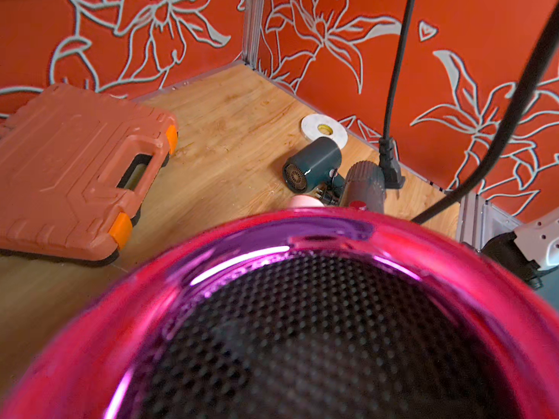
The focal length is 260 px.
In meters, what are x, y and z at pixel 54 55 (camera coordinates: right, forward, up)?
(-0.343, 0.453, 0.224)

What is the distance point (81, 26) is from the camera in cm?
45.9

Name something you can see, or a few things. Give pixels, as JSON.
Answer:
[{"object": "plug", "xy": [388, 161]}]

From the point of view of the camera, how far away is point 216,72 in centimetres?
73.0

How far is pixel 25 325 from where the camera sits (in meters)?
0.325

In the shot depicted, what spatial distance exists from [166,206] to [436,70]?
633 mm

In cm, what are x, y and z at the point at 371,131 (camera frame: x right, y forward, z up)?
(27.7, 73.4, 21.8)

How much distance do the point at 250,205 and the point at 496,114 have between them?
1.932ft

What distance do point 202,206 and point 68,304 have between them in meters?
0.199

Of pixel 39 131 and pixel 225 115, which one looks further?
pixel 225 115

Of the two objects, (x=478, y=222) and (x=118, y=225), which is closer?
(x=118, y=225)

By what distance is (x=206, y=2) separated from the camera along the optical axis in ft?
2.002

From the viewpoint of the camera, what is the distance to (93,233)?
338mm

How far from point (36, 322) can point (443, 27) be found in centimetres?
80.6

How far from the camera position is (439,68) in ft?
1.796

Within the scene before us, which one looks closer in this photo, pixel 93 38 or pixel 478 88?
pixel 93 38

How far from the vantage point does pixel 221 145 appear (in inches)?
21.78

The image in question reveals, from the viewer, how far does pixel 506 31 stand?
0.449 meters
